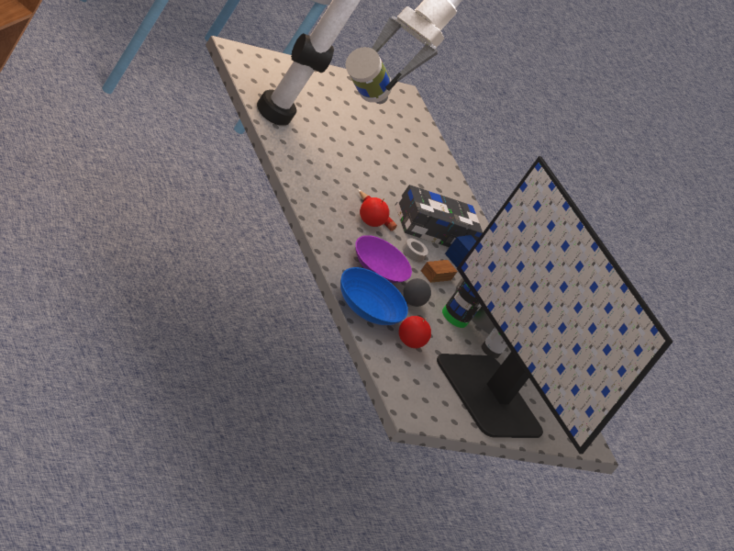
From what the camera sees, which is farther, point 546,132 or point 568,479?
point 546,132

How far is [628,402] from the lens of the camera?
6.84 metres

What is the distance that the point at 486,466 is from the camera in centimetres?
627.7

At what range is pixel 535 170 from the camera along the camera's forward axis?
5.24 metres

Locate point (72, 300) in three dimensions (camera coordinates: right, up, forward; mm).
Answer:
(-648, -55, 5899)

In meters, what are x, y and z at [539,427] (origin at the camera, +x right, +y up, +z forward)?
(0.340, -0.300, 5.308)

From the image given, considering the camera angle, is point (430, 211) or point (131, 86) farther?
point (131, 86)

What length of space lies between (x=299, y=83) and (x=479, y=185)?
5.654 feet

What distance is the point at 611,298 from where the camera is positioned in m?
5.08

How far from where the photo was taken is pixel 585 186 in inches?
299.48

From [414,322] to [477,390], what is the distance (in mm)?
185

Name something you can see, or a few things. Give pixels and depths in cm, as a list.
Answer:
- box [436, 217]: 560.7 cm
- monitor [552, 319]: 518.6 cm

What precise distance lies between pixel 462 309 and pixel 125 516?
2.633 feet

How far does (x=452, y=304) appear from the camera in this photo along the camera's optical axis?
17.823 feet

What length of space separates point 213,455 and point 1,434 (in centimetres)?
52.6

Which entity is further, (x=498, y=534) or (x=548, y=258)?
(x=498, y=534)

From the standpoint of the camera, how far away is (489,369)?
17.620ft

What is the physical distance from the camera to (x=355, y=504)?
19.334 ft
